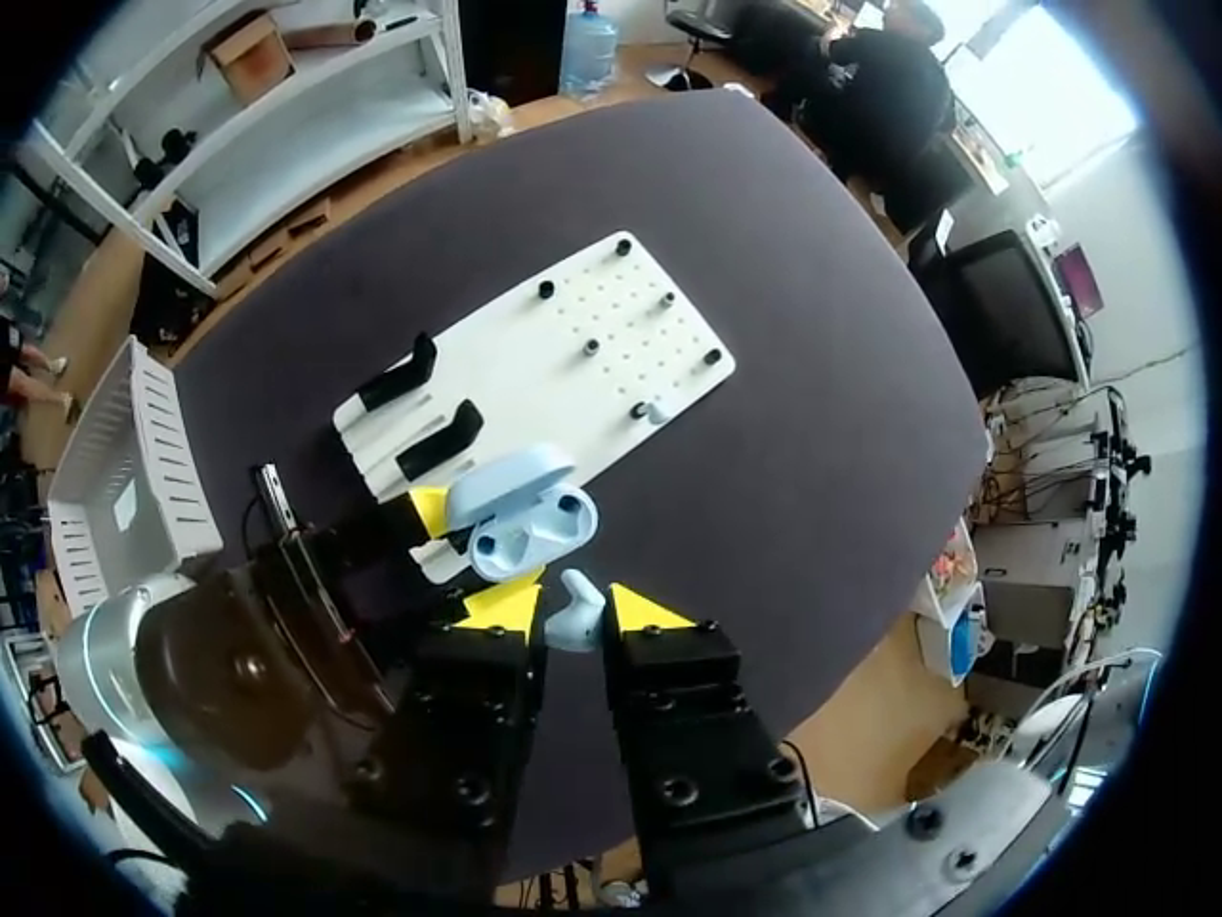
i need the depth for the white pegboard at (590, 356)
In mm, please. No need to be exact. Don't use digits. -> Three hundred six millimetres.
